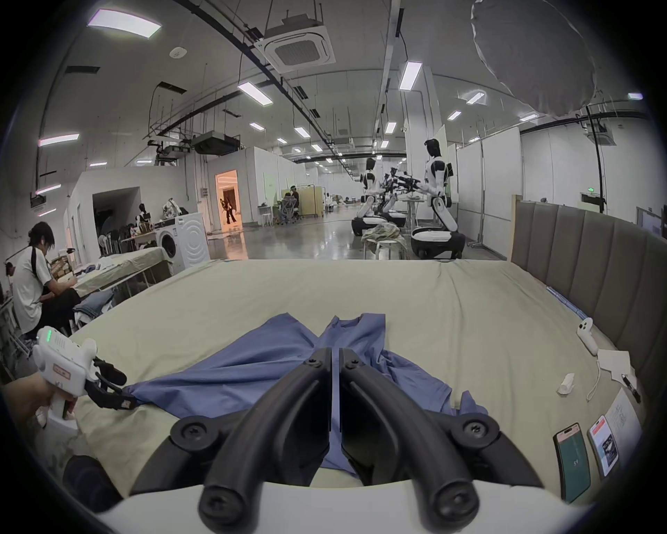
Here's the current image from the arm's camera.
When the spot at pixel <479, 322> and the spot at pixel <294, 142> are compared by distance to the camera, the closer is the spot at pixel <479, 322>.
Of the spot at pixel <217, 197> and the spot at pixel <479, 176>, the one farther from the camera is the spot at pixel <217, 197>.
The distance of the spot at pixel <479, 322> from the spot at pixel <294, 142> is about 8.21 metres.
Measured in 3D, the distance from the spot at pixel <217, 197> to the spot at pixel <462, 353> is 8.25 metres.
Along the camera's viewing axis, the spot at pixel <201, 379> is 0.29 metres out.
